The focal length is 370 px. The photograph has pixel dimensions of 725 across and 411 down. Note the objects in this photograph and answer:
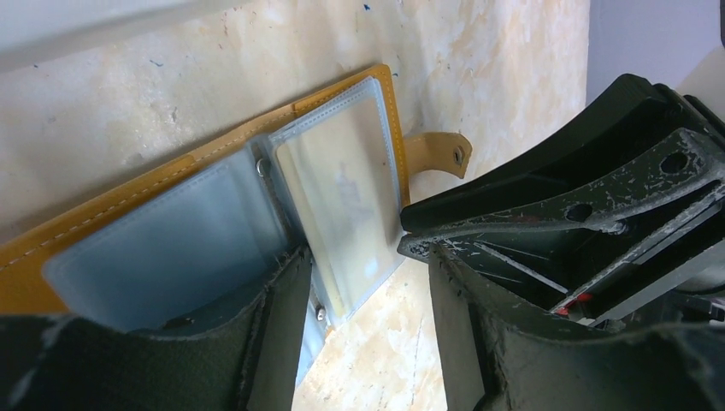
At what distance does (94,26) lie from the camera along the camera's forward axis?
0.091 meters

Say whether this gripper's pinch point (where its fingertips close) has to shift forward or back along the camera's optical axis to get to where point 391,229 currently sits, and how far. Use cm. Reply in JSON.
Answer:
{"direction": "forward", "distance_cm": 3.8}

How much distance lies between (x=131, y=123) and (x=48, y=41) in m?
0.024

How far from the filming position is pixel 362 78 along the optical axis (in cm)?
16.0

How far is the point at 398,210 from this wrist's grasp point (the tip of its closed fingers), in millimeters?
47

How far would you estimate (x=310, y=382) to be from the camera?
0.174 metres

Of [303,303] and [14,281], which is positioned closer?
[14,281]

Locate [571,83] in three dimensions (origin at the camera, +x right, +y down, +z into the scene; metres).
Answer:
(0.239, -0.143, 0.432)

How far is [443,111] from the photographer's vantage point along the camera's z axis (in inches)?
8.82

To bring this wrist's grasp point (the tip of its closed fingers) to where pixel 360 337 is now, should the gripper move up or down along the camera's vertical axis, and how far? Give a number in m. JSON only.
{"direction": "down", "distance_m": 0.052}

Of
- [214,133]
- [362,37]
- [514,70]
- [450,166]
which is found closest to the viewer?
[214,133]

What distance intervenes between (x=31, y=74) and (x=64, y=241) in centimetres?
3.9

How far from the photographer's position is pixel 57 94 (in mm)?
88

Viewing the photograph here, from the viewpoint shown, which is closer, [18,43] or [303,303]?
[18,43]

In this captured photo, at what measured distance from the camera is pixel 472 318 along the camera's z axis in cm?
8.4

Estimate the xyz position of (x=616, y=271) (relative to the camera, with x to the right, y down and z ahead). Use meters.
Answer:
(0.102, 0.027, 0.150)

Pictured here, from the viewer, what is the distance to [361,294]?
17.7 centimetres

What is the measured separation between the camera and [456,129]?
240 mm

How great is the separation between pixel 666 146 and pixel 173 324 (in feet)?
0.520

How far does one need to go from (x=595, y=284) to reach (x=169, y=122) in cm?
17.3

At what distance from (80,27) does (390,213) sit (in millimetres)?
134

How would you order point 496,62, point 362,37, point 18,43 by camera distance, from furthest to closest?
1. point 496,62
2. point 362,37
3. point 18,43

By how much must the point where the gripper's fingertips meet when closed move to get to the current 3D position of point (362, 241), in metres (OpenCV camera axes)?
(-0.003, -0.003, 0.020)

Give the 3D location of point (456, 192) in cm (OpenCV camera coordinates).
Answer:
(4.2, -0.6, 17.7)

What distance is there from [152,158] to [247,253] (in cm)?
4.3

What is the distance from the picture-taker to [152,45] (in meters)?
0.101

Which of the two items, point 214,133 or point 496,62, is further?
point 496,62
